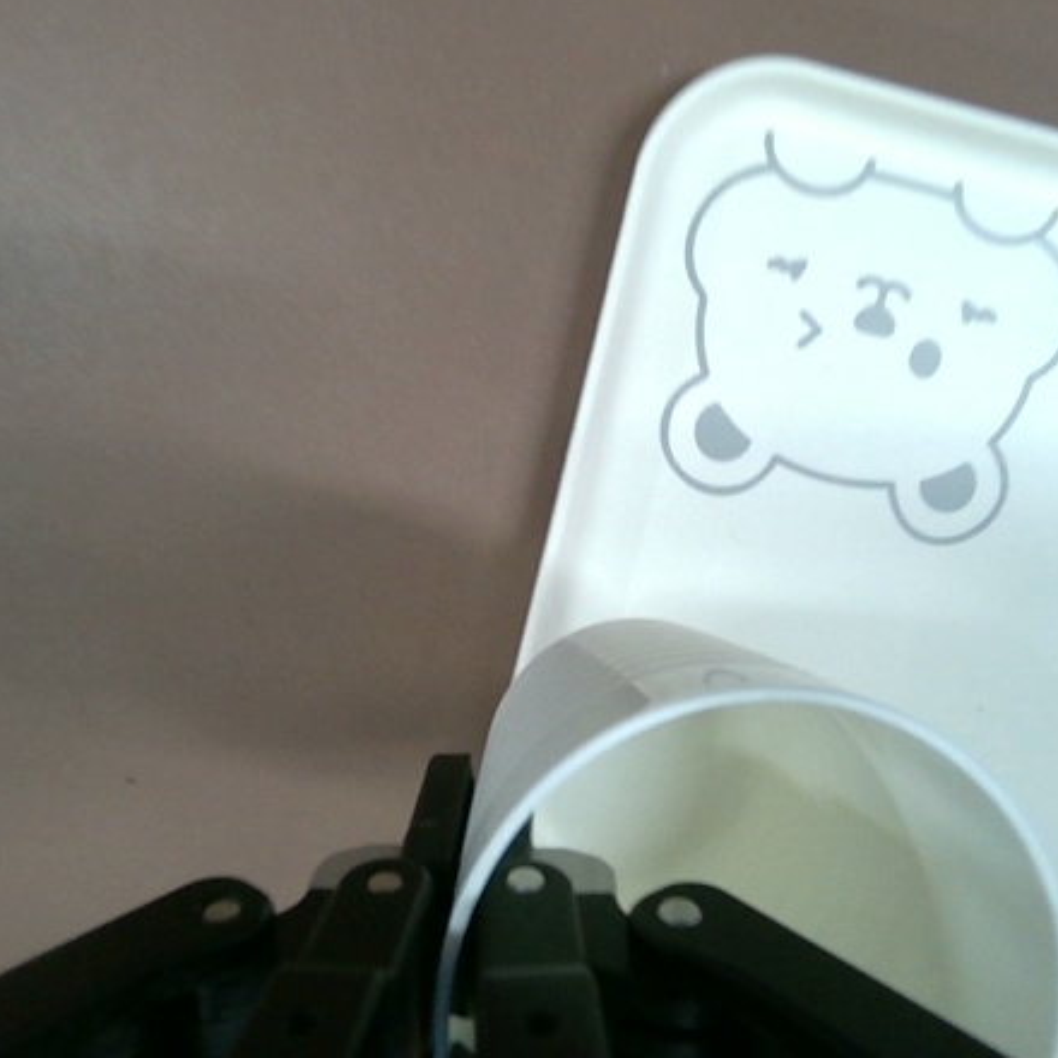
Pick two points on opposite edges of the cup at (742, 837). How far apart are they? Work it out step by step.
Real size ≈ 8.2 cm
Edges: (466, 836), (1034, 840)
Size in pixels = sqrt((1034 - 466)^2 + (840 - 836)^2) = 568 px
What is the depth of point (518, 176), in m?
0.230
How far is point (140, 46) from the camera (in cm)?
22.2
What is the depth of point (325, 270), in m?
0.232
